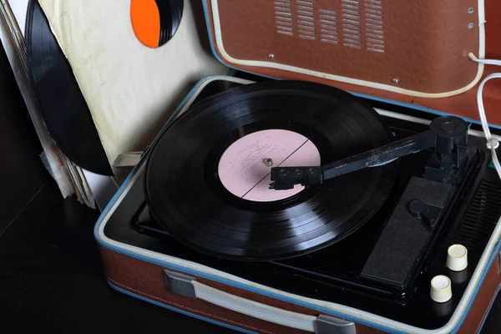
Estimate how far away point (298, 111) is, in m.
1.295
